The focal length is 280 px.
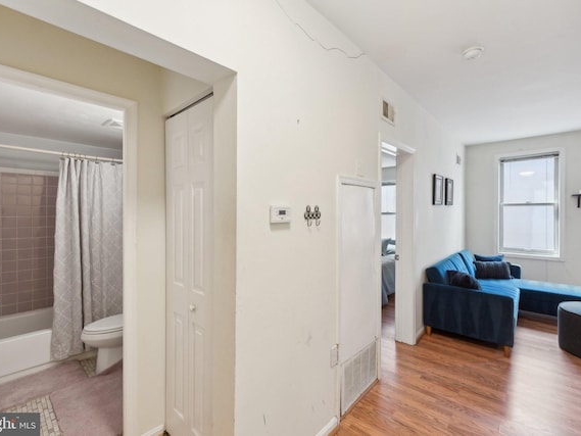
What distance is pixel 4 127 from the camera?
2.95m

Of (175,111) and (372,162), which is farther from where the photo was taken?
(372,162)

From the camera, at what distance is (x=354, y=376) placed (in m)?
2.02

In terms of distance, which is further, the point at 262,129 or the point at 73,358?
the point at 73,358

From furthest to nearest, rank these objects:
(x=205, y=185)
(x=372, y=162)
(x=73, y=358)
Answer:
(x=73, y=358), (x=372, y=162), (x=205, y=185)

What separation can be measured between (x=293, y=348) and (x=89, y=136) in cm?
336

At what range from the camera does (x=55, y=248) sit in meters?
2.86

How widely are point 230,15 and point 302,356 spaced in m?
1.72

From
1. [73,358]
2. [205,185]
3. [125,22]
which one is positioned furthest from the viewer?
[73,358]

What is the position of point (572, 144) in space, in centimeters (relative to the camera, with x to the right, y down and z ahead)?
(411, -107, 395)

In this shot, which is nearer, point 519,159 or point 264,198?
point 264,198

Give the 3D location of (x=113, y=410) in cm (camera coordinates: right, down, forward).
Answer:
(-127, 139, 202)

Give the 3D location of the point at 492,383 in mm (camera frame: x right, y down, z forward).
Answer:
(1677, 1369, 2259)

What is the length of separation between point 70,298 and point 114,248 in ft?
2.06

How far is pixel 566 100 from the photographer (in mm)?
2848

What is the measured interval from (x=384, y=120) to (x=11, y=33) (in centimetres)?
235

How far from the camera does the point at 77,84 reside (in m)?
1.48

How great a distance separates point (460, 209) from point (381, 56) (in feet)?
11.2

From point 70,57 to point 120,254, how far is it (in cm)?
236

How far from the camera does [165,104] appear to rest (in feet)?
5.91

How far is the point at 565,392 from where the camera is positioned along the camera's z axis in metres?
2.12

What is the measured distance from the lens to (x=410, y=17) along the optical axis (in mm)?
1666

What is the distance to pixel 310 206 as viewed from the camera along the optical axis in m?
1.59
